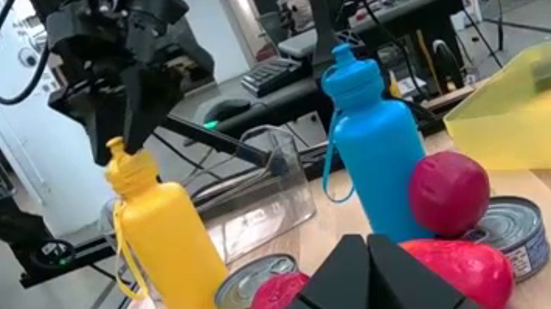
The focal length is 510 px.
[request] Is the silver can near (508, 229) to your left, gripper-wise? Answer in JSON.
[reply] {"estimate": false}
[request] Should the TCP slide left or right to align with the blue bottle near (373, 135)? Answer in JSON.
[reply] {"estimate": "right"}
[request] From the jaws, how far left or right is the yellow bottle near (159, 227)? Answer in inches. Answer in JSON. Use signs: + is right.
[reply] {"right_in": -6}
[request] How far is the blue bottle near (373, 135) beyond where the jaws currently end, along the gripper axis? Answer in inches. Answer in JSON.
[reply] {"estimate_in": 13}
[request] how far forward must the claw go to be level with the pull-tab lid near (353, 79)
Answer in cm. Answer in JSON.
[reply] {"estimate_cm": 34}
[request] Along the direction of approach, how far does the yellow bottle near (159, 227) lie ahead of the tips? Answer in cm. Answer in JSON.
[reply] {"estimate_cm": 32}
